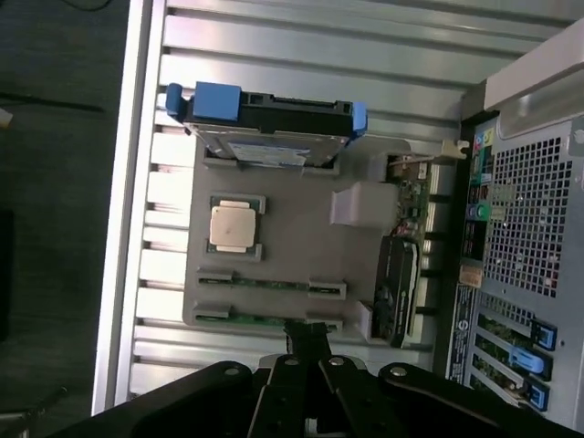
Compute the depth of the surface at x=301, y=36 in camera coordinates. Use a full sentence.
From the viewpoint of this photo, the surface at x=301, y=36 is 0.369 meters away.
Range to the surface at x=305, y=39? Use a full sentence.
From the look of it, the surface at x=305, y=39 is 0.369 meters from the camera.
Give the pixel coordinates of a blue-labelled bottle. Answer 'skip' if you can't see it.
skip
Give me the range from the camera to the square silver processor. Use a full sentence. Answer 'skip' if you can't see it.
The square silver processor sits 0.349 meters from the camera.
